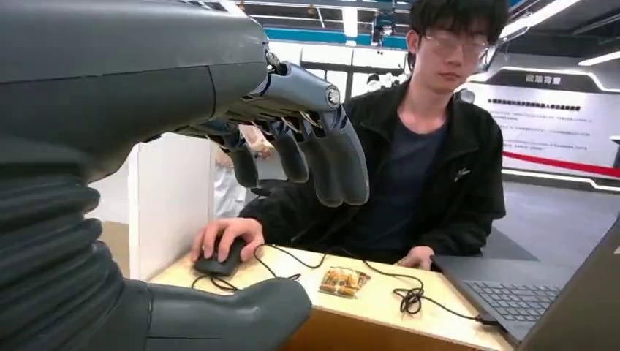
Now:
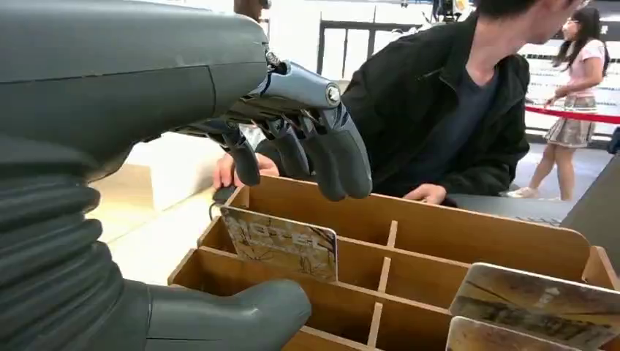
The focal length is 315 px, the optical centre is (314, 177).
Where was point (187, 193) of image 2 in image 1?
[165, 260]
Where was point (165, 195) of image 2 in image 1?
[142, 266]
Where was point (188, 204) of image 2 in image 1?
[167, 273]
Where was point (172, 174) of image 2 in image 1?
[151, 243]
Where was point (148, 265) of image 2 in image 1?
out of view
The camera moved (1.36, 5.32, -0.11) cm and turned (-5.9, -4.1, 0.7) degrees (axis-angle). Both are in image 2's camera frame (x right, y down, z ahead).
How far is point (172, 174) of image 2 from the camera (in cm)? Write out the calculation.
Match in image 1: (151, 243)
Lens distortion: small
With the camera's turn undone = (151, 243) rotated by (5.9, 4.1, -0.7) degrees = (181, 210)
Disparity in y = 210 − 174 = 36 px
Pixels from centre = 210 − 177 = 33 px
Depth = (focal length × move down − pixels from centre × move ahead) / disparity = (315 × 5.32 − 33 × (-0.11)) / 36 = (1675.8 − (-3.63)) / 36 = 1679.43 / 36 = 46.7 cm
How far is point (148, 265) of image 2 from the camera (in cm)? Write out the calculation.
Match in image 1: out of view, so can't triangulate
Estimated depth ≈ 32.6 cm
